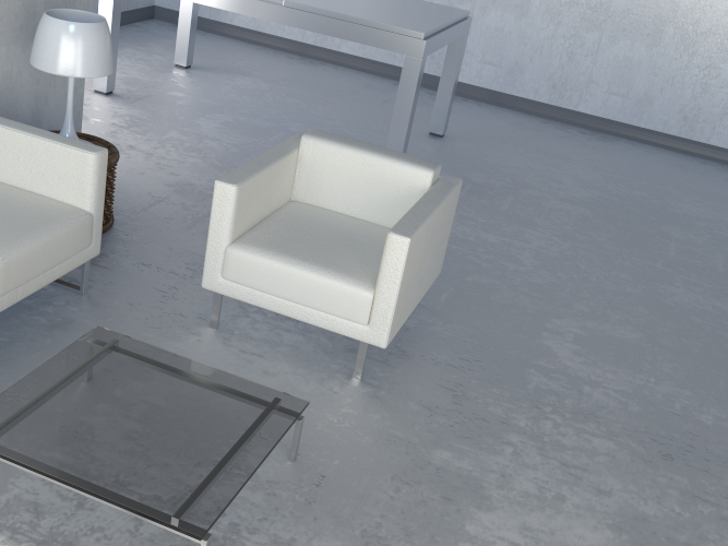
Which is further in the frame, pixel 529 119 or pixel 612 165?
pixel 529 119

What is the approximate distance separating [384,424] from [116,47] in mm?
3766

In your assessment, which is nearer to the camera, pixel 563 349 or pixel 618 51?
pixel 563 349

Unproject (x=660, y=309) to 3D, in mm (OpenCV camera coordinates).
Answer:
(1406, 173, 4673)

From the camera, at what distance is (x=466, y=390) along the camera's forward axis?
3.64 metres

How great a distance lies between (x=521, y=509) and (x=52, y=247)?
181cm

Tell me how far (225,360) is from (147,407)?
70 centimetres

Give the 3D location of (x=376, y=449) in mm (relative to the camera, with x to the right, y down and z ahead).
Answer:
(38, 577, 3184)

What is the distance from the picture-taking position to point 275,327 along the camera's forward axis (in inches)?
150

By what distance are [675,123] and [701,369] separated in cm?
372

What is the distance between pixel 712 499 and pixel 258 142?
3.48 meters

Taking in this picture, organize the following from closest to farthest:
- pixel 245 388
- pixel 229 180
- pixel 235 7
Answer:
1. pixel 245 388
2. pixel 229 180
3. pixel 235 7

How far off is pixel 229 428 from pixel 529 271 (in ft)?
7.80

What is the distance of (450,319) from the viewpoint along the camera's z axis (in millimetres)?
4155

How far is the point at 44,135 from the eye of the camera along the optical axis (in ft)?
11.7

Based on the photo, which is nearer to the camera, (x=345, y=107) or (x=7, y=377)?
(x=7, y=377)

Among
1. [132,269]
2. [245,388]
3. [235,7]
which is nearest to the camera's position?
[245,388]

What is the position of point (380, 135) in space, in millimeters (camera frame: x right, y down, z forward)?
(107, -912, 6443)

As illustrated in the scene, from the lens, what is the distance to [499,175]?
20.1 ft

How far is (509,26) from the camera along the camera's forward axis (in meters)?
7.56

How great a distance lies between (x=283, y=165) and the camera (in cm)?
384

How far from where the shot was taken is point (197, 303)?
152 inches

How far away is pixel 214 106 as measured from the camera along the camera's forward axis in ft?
20.9
